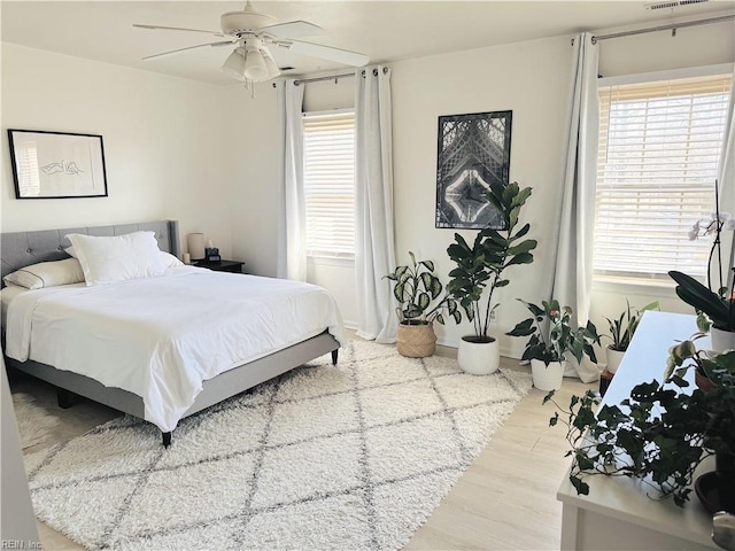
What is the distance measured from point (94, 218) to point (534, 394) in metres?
3.95

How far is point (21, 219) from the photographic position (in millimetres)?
3980

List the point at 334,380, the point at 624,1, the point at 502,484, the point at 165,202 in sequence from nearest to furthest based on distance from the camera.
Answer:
1. the point at 502,484
2. the point at 624,1
3. the point at 334,380
4. the point at 165,202

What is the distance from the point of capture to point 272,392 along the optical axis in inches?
142

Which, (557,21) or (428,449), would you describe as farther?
(557,21)

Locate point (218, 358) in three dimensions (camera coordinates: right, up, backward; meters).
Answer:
(-0.89, -0.50, -3.04)

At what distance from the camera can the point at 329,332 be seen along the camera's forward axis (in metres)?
3.98

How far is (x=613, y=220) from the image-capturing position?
3725 millimetres

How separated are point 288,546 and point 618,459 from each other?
1470mm

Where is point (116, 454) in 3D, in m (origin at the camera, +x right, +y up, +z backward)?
(-1.39, -0.99, -2.79)

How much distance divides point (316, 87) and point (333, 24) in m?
1.61

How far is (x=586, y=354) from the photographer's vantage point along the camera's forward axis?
3.67 meters

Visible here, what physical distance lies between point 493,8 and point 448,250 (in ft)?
5.42

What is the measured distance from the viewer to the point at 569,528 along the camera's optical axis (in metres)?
1.07

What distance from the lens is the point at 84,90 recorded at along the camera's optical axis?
430 centimetres

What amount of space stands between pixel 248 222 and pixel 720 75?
4357 mm

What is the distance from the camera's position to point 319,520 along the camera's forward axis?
2246 millimetres

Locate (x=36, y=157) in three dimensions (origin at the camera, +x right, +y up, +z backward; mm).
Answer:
(-2633, 935, -4016)

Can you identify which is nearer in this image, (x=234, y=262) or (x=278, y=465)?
(x=278, y=465)

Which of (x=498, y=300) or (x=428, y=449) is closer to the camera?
(x=428, y=449)

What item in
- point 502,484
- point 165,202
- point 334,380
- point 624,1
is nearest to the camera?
point 502,484

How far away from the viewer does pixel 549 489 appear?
2.46 m

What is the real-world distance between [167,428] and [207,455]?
0.26m
